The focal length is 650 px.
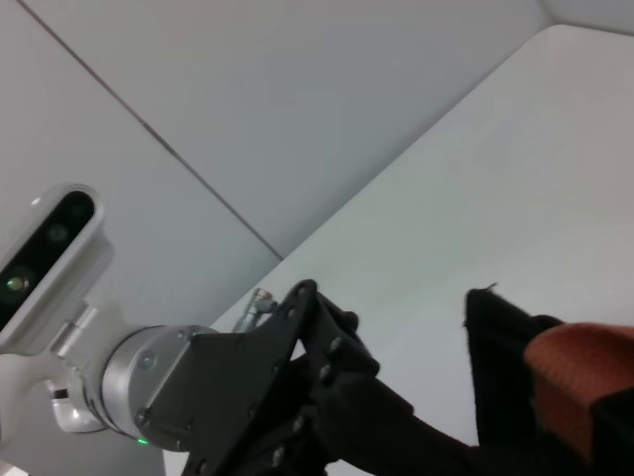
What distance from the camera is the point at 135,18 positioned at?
0.61 metres

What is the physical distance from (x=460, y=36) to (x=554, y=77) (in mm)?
127

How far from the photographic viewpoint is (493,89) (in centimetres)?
69.3

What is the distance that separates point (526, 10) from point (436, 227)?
306 mm

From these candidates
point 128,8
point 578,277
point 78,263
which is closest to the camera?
point 78,263

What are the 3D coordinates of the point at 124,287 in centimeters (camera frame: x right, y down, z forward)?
(-20.8, 5.3, 70.9)

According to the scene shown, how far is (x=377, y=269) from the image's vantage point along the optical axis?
60.8 centimetres

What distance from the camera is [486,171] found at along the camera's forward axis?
60.0 cm

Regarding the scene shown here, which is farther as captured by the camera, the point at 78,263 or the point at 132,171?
the point at 132,171

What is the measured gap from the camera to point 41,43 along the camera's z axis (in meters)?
0.59

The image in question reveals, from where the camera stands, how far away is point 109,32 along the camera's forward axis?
60.8 cm

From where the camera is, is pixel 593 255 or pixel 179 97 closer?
pixel 593 255

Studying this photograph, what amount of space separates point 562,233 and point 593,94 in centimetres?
16.6

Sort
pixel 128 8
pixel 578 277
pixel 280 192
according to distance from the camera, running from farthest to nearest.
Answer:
pixel 280 192, pixel 128 8, pixel 578 277

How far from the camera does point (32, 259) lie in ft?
0.98

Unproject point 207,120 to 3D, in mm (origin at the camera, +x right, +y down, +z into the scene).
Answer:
(-112, -121, 668)

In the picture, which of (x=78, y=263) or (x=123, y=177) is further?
(x=123, y=177)

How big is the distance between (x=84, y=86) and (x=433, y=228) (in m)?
0.35

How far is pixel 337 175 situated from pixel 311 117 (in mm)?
76

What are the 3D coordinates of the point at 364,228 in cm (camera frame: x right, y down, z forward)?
(4.9, -1.0, 66.9)

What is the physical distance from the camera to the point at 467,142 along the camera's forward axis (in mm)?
654

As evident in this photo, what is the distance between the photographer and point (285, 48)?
26.12 inches

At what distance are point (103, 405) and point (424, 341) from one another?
0.868ft
